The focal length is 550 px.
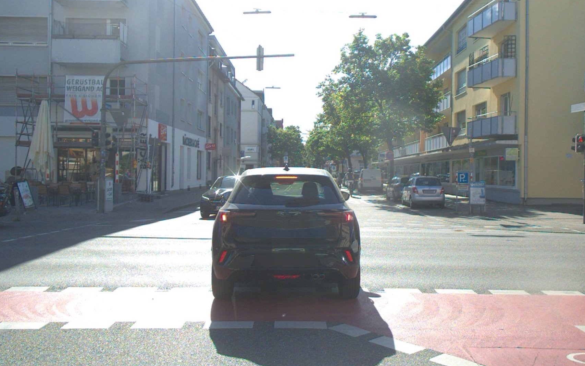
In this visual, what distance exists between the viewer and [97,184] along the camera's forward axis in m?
25.4

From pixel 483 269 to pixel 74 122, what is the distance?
2133 centimetres

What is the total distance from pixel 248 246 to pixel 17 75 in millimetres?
25816

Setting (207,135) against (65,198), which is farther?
(207,135)

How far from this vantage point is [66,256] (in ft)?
31.7

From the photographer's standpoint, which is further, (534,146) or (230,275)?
(534,146)

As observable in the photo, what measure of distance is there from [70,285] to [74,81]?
19.8 metres

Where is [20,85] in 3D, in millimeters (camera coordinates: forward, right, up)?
(27893, -13523, 4620)

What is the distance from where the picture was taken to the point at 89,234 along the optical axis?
13028 millimetres

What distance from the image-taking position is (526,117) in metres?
27.3

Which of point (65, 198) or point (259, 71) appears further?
point (65, 198)

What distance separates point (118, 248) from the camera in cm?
1063

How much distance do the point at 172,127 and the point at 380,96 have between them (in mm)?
12571

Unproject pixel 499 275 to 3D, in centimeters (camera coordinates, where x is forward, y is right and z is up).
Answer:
(818, 308, -132)

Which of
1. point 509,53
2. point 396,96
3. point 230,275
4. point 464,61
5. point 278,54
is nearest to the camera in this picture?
point 230,275

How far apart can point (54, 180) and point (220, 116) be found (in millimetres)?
25631

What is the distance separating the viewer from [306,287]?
680 cm

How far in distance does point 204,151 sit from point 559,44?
2608 cm

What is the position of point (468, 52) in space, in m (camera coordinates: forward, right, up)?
(36.18, 11.65, 8.27)

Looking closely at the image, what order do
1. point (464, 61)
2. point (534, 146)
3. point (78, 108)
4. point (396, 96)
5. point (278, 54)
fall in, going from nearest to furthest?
point (278, 54) → point (78, 108) → point (534, 146) → point (396, 96) → point (464, 61)

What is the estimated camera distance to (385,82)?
34.1 metres

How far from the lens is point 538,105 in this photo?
2727cm

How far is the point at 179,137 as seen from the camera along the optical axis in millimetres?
34187
